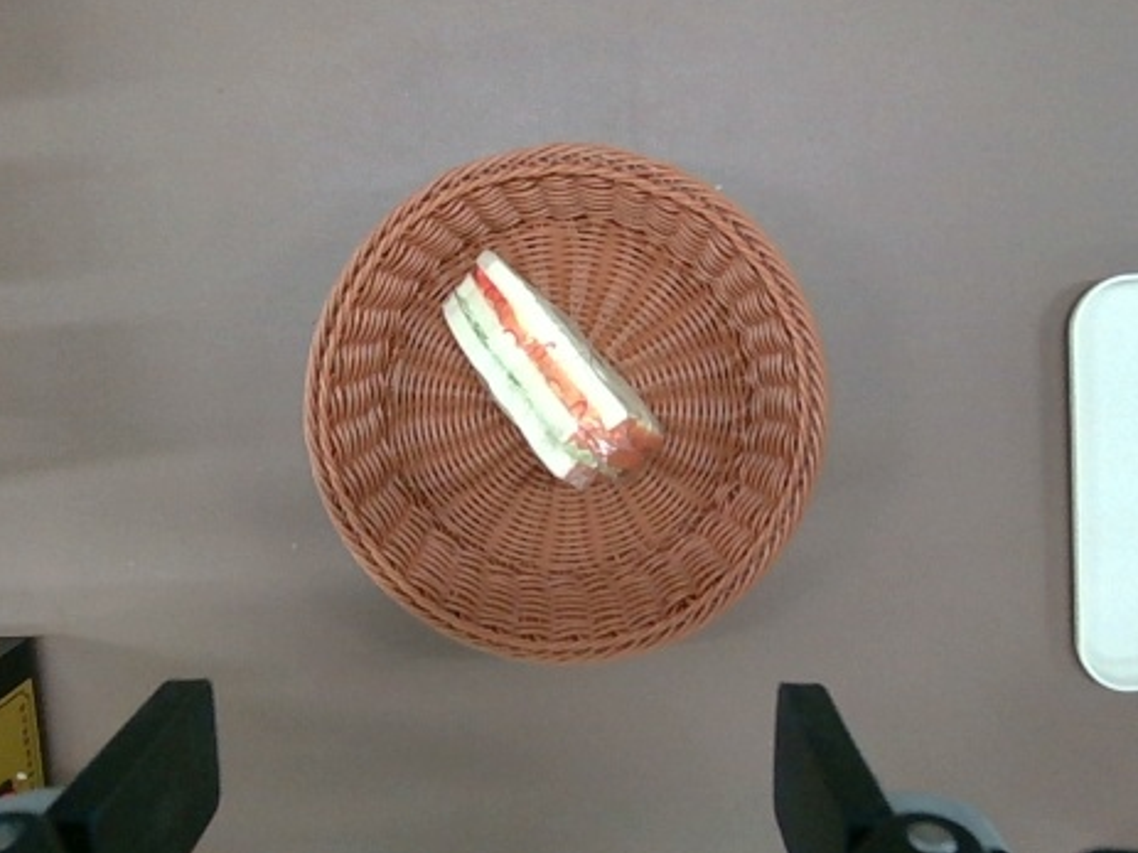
which one is shorter in length in real life, the basket @ (399, 502) or the sandwich?
Answer:
the sandwich
Taking the basket @ (399, 502) as the starting point, is the sandwich up or down in the frame?
Answer:
up
